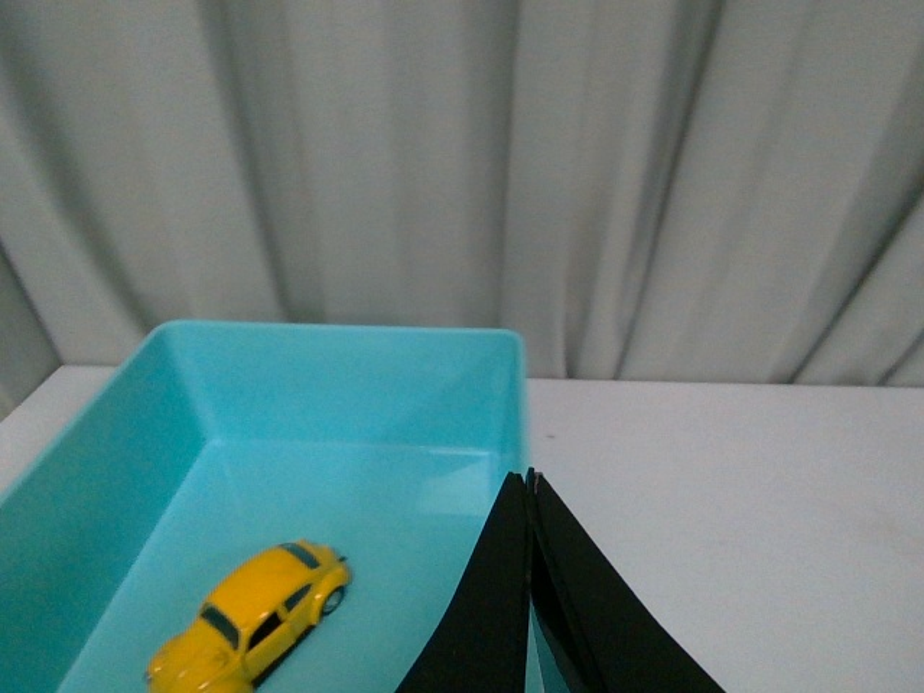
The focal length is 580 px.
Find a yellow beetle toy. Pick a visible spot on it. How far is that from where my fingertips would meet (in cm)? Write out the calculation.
Where the fingertips would meet: at (511, 476), depth ~ 10.2 cm
Yellow beetle toy: at (250, 620), depth ~ 26.6 cm
Ahead = object depth - fingertip depth = 26.6 - 10.2 = 16.4 cm
Right of the fingertips ~ -10.7 cm
Down from the fingertips ~ 10.2 cm
Distance = sqrt(ahead**2 + right**2 + down**2) = sqrt(16.4**2 + (-10.7)**2 + 10.2**2) = 22.1 cm
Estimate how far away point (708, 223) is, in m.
0.387
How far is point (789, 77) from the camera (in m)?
0.325
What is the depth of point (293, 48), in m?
0.332
